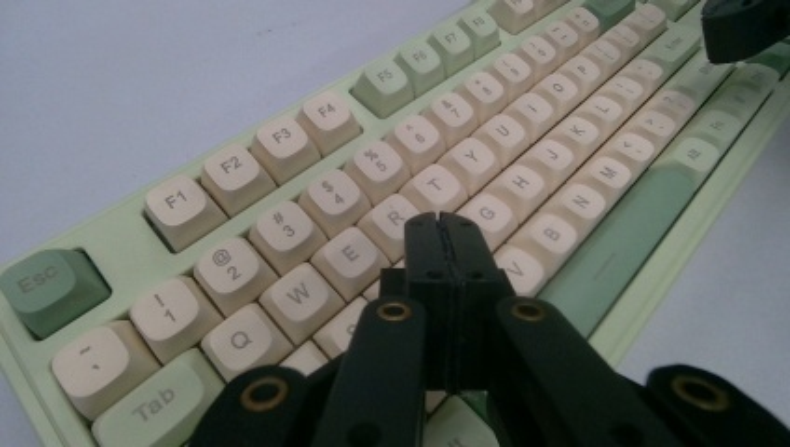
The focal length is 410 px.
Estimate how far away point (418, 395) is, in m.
0.05
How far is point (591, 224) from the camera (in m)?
0.14
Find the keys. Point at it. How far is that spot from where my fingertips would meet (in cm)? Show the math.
Where the fingertips would meet: pixel (429, 250), depth ≈ 11.4 cm
Keys: pixel (326, 200), depth ≈ 12.7 cm
Forward = object depth − fingertip depth = 12.7 − 11.4 = 1.3 cm
Right of the fingertips ≈ -3.1 cm
Down from the fingertips ≈ -1.5 cm
Total distance = √(forward² + right² + down²) = √(1.3² + (-3.1)² + (-1.5)²) = 3.7 cm
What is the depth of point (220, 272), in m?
0.11
